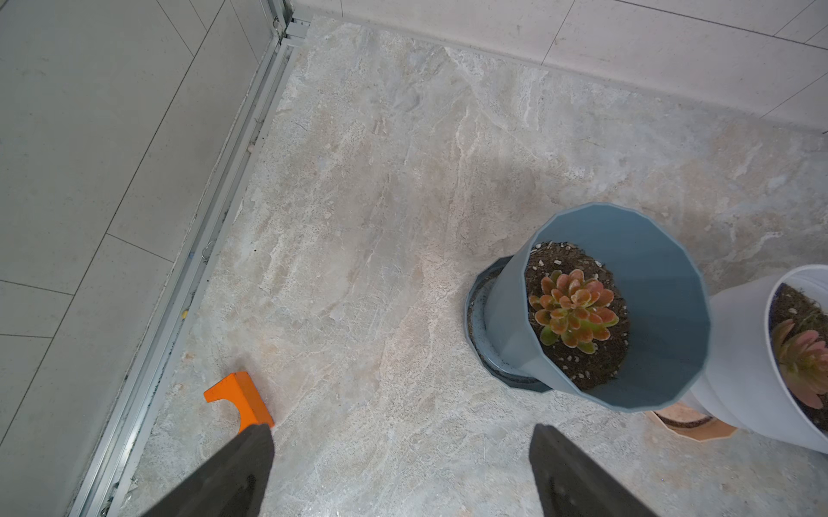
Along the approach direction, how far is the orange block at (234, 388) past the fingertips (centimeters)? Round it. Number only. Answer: 13
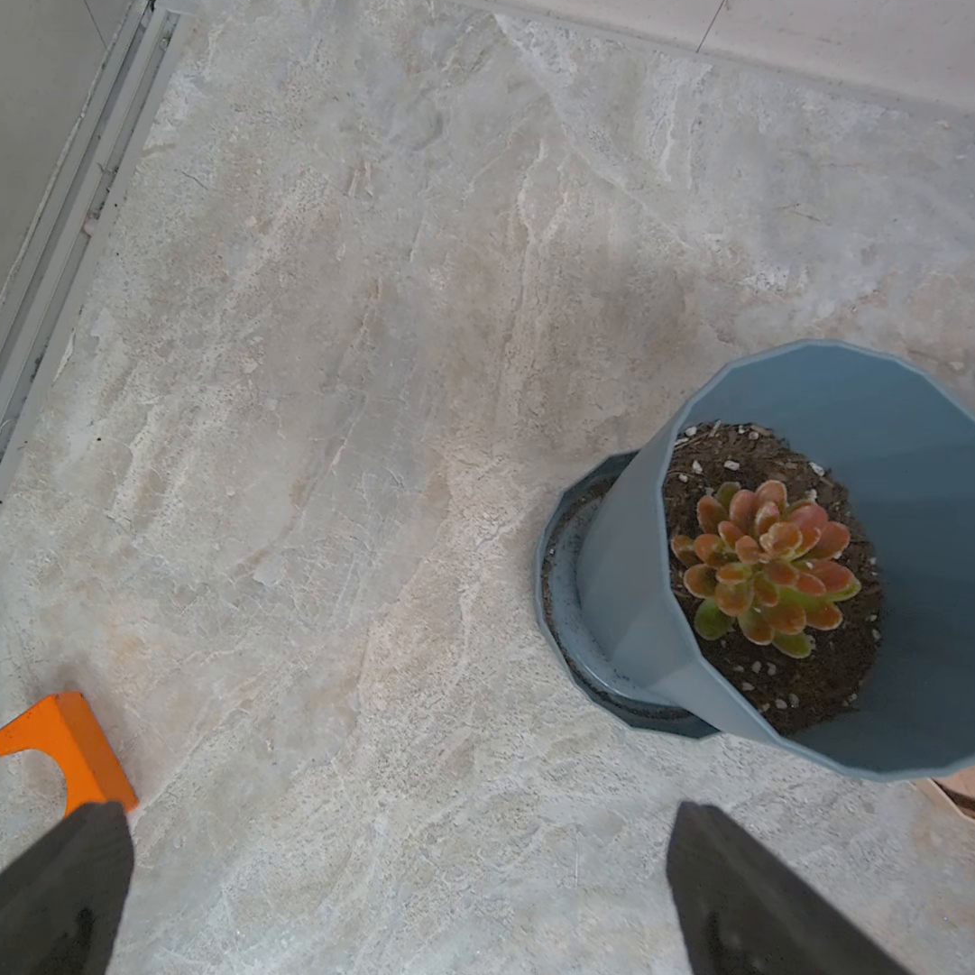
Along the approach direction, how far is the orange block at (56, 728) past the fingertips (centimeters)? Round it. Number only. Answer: 13
